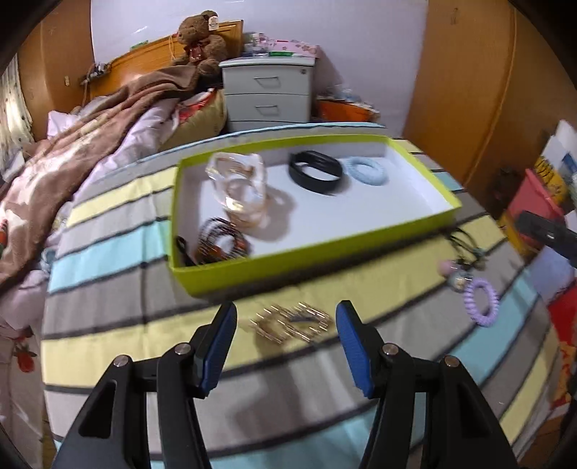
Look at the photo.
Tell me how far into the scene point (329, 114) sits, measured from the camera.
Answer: 1008 mm, roughly.
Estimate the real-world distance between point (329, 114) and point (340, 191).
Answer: Looks like 1033 mm.
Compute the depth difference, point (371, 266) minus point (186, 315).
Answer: About 30 mm further away.
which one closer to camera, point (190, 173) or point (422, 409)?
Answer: Point (422, 409) is closer to the camera.
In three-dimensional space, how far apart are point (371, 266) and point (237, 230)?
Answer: Approximately 114 mm.
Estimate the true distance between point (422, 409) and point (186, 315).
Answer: Estimated: 182 mm.
